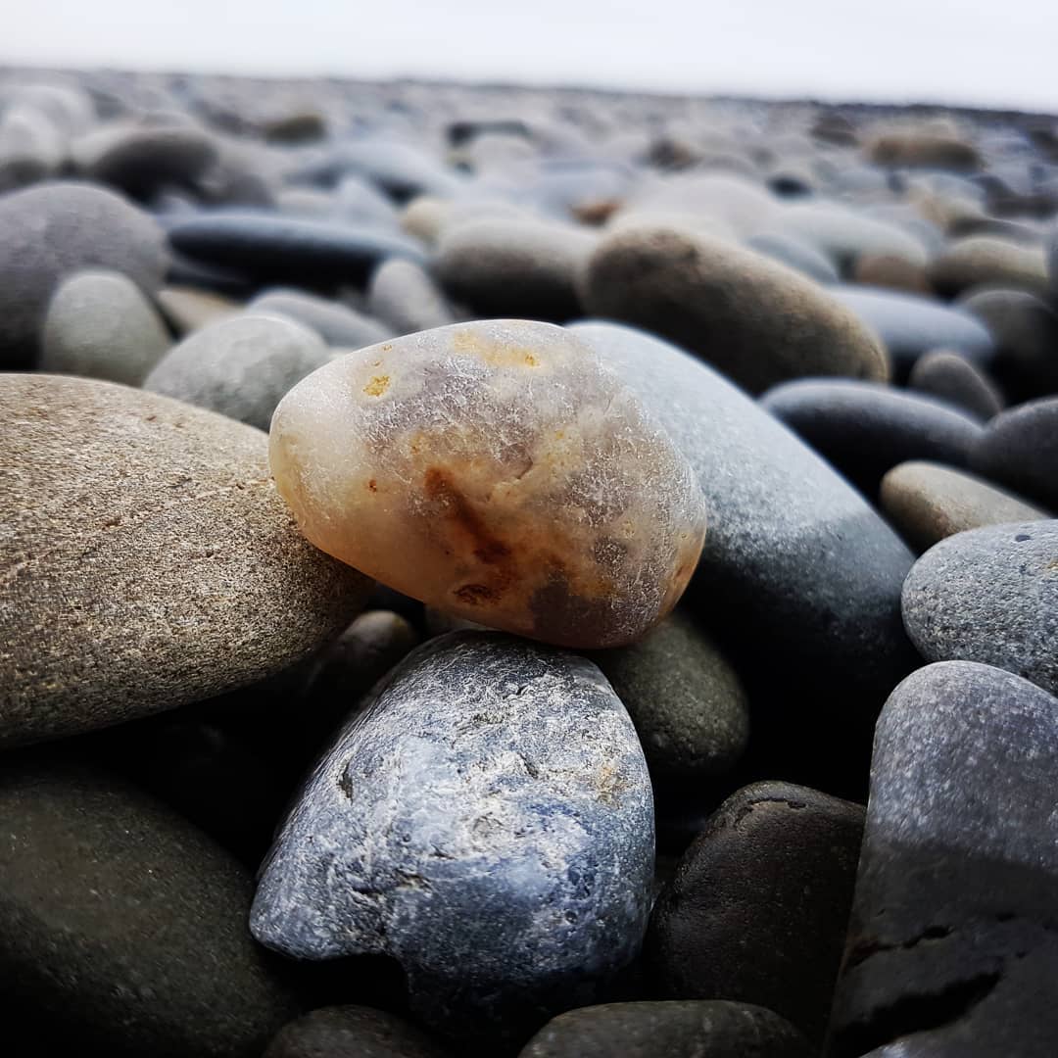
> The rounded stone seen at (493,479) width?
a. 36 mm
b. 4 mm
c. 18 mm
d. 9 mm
a
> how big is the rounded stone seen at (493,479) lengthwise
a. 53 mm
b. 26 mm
a
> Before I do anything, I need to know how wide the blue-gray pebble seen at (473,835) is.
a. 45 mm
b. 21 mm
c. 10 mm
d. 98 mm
a
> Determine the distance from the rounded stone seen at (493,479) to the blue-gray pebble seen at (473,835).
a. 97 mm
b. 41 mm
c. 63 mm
b
